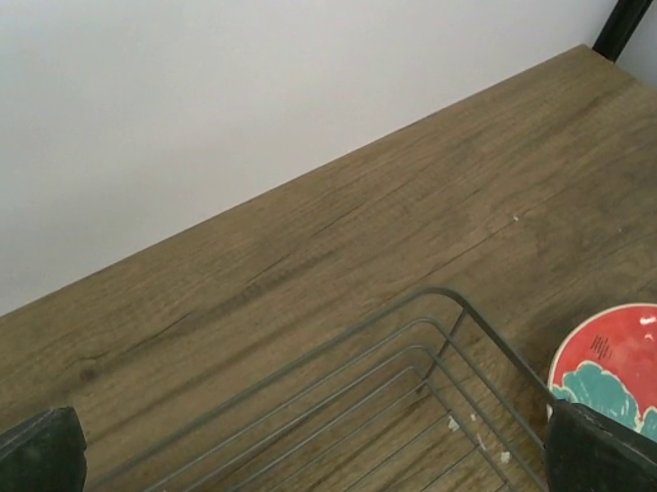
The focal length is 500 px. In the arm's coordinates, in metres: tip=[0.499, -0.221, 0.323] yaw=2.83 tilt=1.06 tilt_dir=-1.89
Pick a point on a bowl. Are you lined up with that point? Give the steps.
Bowl: at (637, 361)
Spot straight below the gripper: below the picture
Error right in the picture ≈ 0.271 m
Error up in the picture ≈ 0.137 m
Picture right, in the arm's axes = (cos(yaw), sin(yaw)) = (cos(2.83), sin(2.83)) = (-0.952, 0.307)
Picture up, in the arm's axes = (-sin(yaw), cos(yaw)) = (-0.307, -0.952)
Move = error right × picture right + error up × picture up = 0.271 × (-0.952, 0.307) + 0.137 × (-0.307, -0.952) = (-0.300, -0.047) m
Target = tip + move = (0.499, -0.221) + (-0.300, -0.047) = (0.199, -0.268) m
Distance to move = √((-0.300)² + (-0.047)²) = 0.304 m
Lined up (within 0.02 m)? 0.304 ≥ 0.02, so no
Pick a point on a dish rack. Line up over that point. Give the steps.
Dish rack: at (388, 444)
Spot straight below the gripper: below the picture
Error right in the picture ≈ 0.064 m
Error up in the picture ≈ 0.079 m
Picture right, in the arm's axes = (cos(yaw), sin(yaw)) = (cos(2.83), sin(2.83)) = (-0.952, 0.307)
Picture up, in the arm's axes = (-sin(yaw), cos(yaw)) = (-0.307, -0.952)
Move = error right × picture right + error up × picture up = 0.064 × (-0.952, 0.307) + 0.079 × (-0.307, -0.952) = (-0.085, -0.056) m
Target = tip + move = (0.499, -0.221) + (-0.085, -0.056) = (0.414, -0.277) m
Distance to move = √((-0.085)² + (-0.056)²) = 0.102 m
Lined up to begin with (within 0.02 m)? 0.102 ≥ 0.02, so no
